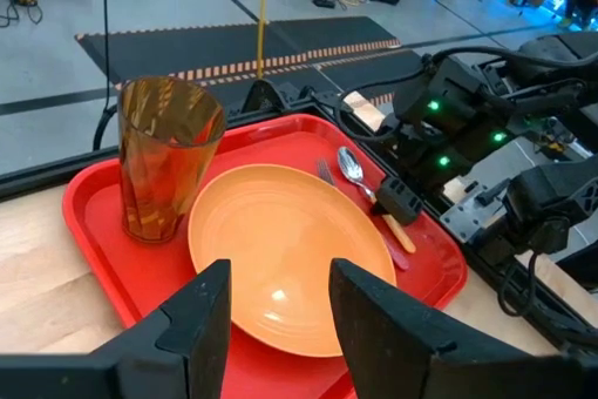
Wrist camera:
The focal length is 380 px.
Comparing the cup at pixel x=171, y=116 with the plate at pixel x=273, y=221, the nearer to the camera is the cup.
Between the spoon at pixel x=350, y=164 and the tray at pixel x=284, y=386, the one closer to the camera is the tray.
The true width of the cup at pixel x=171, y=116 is 78 mm.
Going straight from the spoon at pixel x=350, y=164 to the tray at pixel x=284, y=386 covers 360 mm.
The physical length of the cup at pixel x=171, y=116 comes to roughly 157 mm.
